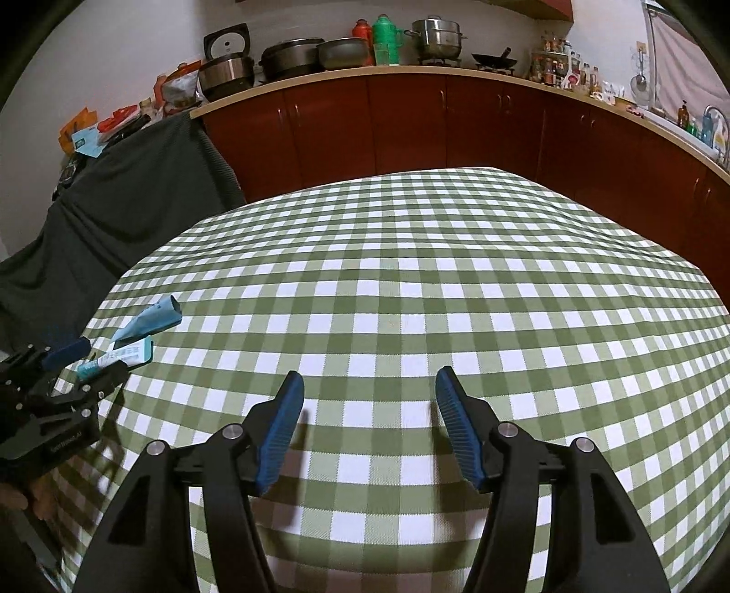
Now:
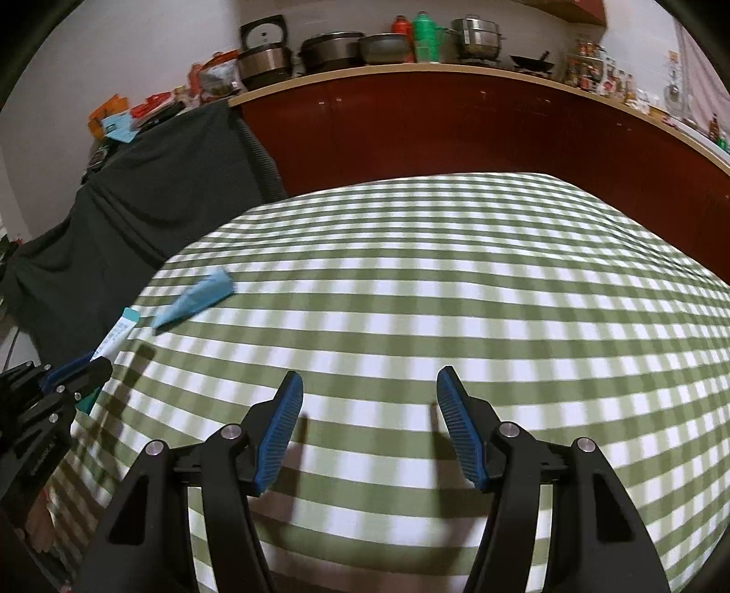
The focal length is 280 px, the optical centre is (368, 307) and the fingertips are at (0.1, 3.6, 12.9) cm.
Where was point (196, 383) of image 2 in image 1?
[183, 394]
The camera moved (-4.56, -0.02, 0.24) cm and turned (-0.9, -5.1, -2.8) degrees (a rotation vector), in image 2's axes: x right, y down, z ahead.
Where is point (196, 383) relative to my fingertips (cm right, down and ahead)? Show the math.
Match in image 1: (183, 394)
Lens distortion: too large to triangulate
Depth: about 14.8 cm
Right of the camera: about -10.8 cm
Down from the camera: about 4.8 cm
Offset = (right, down, depth) - fingertips = (-10.8, 4.8, 14.8) - (0.1, 3.6, 12.9) = (-10.9, 1.2, 1.9) cm
Between the fingers? no
